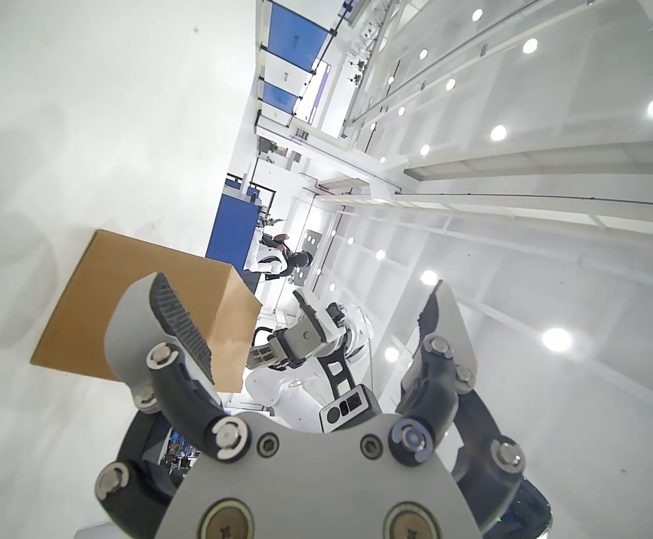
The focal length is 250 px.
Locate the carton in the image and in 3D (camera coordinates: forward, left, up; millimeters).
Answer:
(117, 287), at (138, 117, -6)

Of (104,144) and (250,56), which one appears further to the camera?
(250,56)

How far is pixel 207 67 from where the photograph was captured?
0.235 m

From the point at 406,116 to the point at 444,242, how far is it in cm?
423.7

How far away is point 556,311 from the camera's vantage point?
17.755ft

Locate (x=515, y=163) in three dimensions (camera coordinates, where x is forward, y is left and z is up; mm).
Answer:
(5164, -4387, 2507)

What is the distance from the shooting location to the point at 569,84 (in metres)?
3.767

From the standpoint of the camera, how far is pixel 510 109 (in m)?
4.868

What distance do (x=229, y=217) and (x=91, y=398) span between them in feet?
3.332

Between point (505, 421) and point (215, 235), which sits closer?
point (215, 235)

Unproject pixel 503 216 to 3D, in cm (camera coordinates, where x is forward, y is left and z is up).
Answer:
(624.3, -491.6, 159.0)

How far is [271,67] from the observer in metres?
4.580

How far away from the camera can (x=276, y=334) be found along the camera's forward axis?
28.2 centimetres

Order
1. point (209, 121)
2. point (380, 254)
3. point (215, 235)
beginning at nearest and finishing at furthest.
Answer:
1. point (209, 121)
2. point (215, 235)
3. point (380, 254)

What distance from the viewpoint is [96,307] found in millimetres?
131

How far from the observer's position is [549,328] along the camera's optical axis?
5.501m

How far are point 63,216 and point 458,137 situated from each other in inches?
308.42

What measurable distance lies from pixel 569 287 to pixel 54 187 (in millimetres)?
7829
